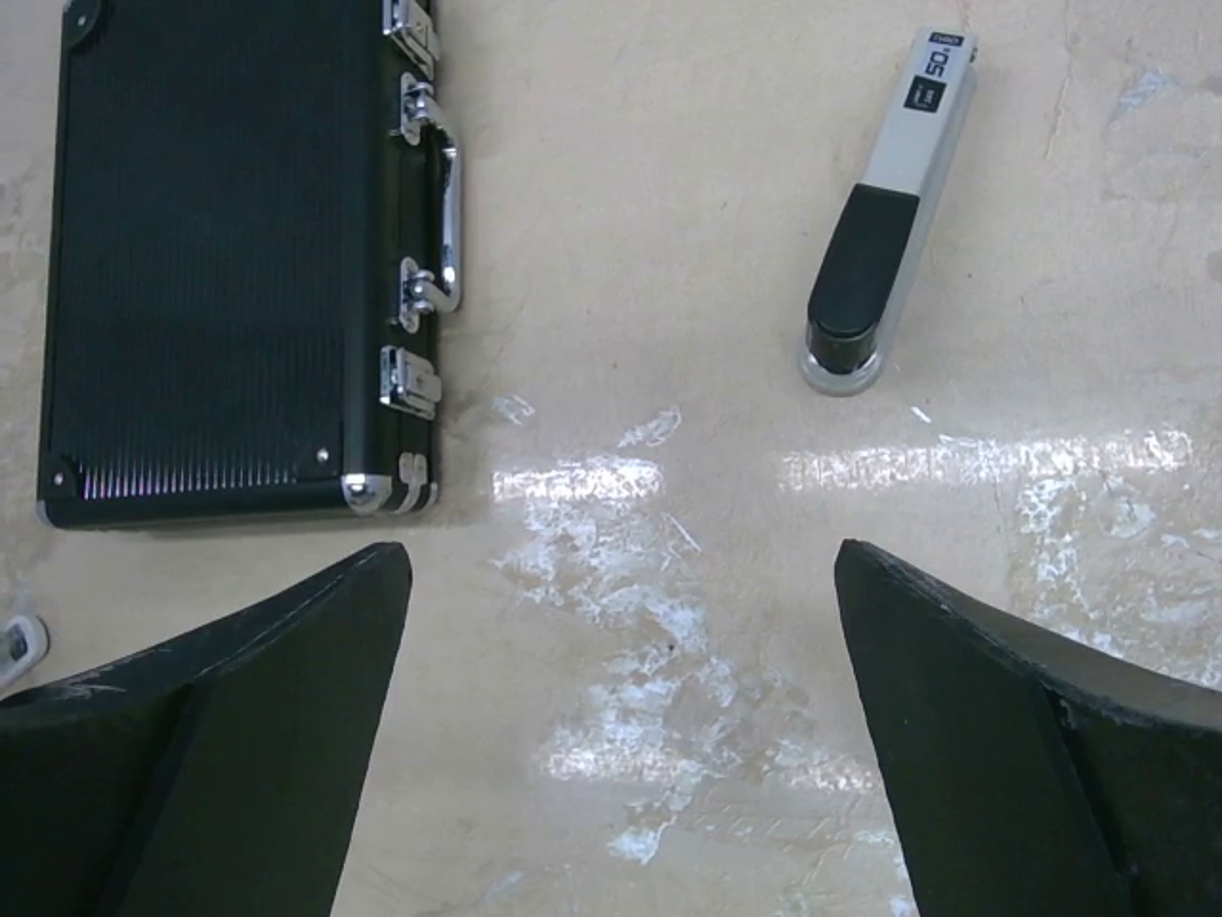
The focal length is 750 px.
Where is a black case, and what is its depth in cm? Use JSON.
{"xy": [256, 230], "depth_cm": 35.6}
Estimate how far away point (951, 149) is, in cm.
31.8
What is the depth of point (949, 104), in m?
0.289
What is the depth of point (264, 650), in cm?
9.2
